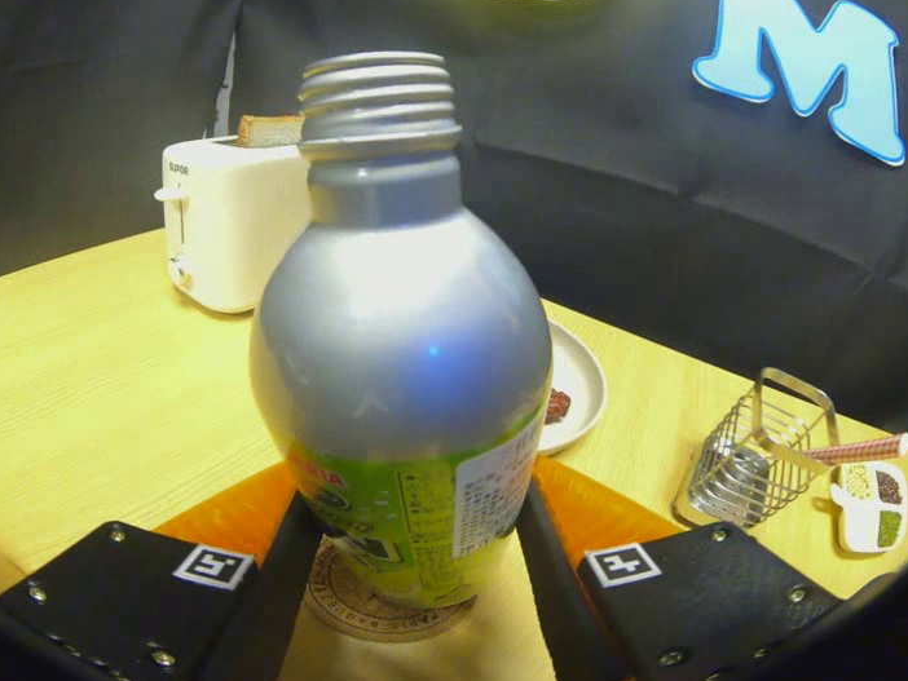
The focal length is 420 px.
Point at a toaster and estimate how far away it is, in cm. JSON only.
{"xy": [233, 194], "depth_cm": 32.9}
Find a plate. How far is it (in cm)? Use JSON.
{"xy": [578, 375], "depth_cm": 32.3}
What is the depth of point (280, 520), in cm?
9.5
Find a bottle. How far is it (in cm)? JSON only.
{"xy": [400, 346], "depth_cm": 6.6}
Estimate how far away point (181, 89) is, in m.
0.763
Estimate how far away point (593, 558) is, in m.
0.068
